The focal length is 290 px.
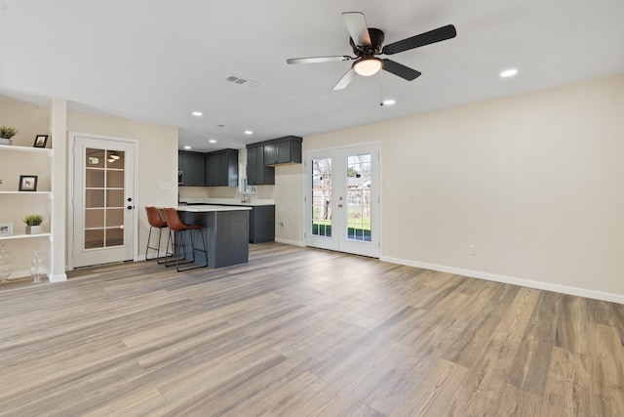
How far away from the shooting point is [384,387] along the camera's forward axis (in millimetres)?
1781

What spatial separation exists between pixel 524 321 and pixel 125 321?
3.68m

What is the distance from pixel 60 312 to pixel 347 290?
2990 mm

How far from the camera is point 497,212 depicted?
3955 millimetres

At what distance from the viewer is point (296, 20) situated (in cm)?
220

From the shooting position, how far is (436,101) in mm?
4004

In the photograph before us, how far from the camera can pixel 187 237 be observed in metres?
5.19

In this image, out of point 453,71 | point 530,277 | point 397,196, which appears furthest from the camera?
point 397,196

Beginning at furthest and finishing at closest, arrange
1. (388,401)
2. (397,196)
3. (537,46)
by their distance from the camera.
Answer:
(397,196)
(537,46)
(388,401)

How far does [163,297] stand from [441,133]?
14.4ft

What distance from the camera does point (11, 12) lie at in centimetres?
210

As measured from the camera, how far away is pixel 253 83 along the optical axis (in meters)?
3.39

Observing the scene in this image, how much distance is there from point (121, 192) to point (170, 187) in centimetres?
79

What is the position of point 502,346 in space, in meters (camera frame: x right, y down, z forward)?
(1.49, 1.07, 2.28)

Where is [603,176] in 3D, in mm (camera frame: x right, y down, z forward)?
(3251, -359, 3254)

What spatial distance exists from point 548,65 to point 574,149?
3.68 ft

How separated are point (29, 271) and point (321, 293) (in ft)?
13.4

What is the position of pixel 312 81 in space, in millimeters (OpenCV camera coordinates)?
(6, -1448, 3328)

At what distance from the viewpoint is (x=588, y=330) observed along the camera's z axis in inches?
99.9

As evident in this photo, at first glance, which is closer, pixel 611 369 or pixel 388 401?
pixel 388 401

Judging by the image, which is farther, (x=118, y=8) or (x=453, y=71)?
(x=453, y=71)

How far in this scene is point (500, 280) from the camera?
393 cm

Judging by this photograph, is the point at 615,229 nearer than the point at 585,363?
No
